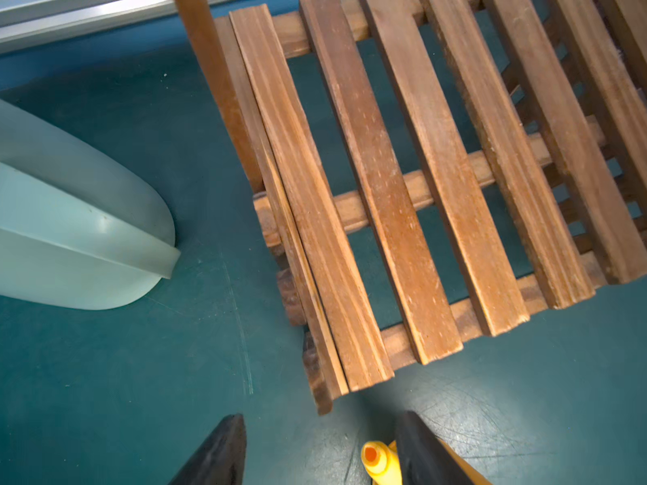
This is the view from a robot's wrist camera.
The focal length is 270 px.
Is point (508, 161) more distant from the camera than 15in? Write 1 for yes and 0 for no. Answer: 0
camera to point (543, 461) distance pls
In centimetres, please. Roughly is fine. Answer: Approximately 27cm
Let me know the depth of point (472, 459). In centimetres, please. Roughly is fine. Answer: Approximately 26cm
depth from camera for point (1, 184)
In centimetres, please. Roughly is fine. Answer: Approximately 13cm
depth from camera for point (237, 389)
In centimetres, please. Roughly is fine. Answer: Approximately 26cm
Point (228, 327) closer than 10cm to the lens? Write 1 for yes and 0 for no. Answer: 0
